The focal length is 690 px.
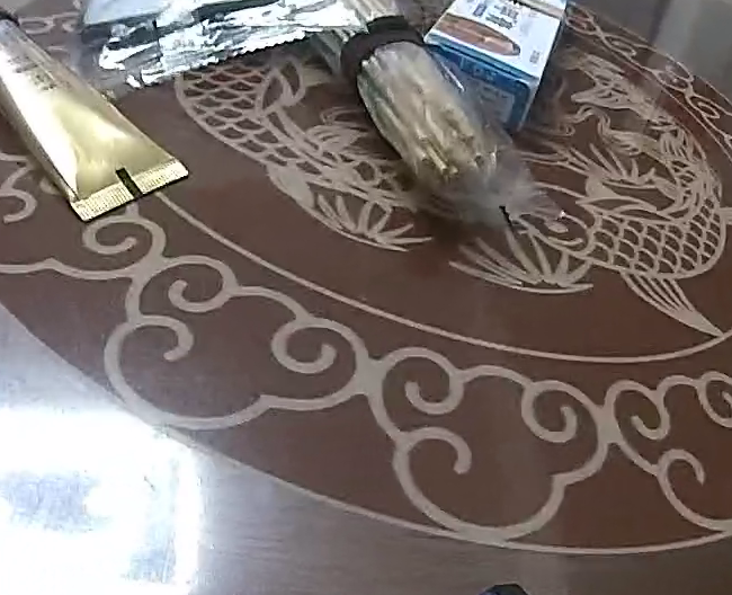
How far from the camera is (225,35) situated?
222 mm

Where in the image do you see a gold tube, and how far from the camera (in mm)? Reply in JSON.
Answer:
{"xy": [39, 97], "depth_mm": 175}

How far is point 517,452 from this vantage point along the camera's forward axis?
14.2 centimetres

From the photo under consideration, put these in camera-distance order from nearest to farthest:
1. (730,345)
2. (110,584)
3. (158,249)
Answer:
(110,584)
(158,249)
(730,345)

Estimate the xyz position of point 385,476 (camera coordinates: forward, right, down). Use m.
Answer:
(0.131, 0.004, 0.034)

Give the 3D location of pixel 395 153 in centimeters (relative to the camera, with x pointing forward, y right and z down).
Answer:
(20.7, 1.0, -4.3)

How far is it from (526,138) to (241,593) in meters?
0.179

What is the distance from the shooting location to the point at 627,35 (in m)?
0.344

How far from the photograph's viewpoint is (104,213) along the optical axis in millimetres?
164

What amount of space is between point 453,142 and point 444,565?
10.4 centimetres

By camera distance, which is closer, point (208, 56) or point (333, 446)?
point (333, 446)

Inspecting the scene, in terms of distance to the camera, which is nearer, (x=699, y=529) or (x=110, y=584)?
(x=110, y=584)

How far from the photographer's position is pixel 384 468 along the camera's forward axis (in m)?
0.132

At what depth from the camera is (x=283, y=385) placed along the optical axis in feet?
0.459

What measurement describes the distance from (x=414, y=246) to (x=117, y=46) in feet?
0.428

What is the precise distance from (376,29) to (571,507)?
14.3 cm

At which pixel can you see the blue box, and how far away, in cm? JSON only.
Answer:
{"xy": [499, 35], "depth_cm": 23.4}

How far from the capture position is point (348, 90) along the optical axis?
0.229m

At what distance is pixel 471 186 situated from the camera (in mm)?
181
